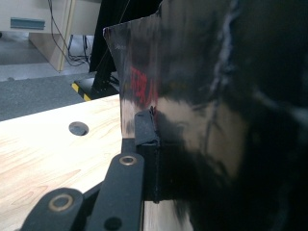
> Pixel [36, 52] is how far from the camera (feet)?
5.9ft, roughly.
> Depth estimate for pixel [0, 114], please. Measure in feet.
I'd say 3.7ft.
> depth of pixel [64, 132]
Measure in feet.
1.6ft, roughly.
